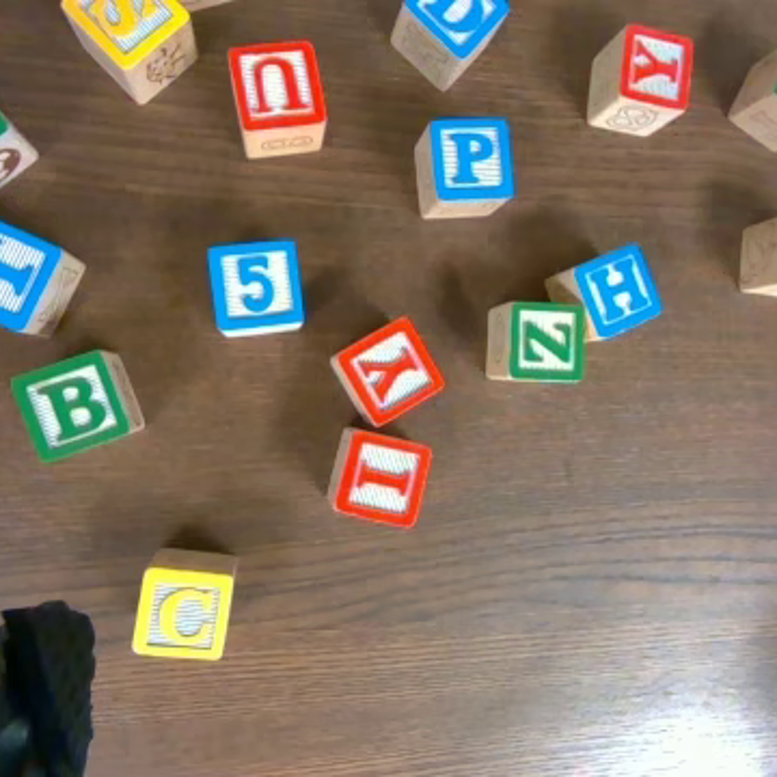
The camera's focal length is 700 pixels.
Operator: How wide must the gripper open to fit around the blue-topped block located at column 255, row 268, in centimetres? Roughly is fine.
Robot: The blue-topped block located at column 255, row 268: about 3 cm.
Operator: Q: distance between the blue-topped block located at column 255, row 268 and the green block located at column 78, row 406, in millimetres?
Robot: Estimated: 75 mm.
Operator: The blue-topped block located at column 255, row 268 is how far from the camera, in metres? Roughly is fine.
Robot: Roughly 0.24 m from the viewpoint.
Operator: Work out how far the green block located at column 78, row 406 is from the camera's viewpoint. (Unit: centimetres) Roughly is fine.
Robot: The green block located at column 78, row 406 sits about 23 cm away.
